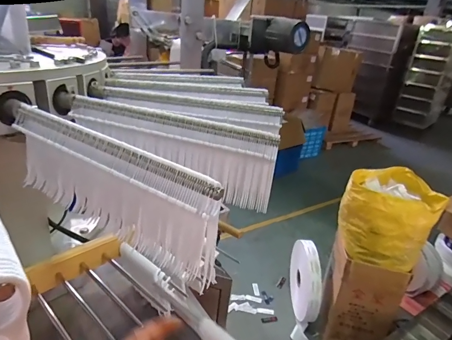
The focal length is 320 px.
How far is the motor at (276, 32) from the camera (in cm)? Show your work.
Edge pixels: (251, 34), (310, 37)
Real span ≈ 13.6 cm
Span in the image = √((310 - 251)² + (37 - 34)²) = 59 px
Distance = focal length · real span / span in the image = 320 · 13.6 / 59 = 73.8 cm
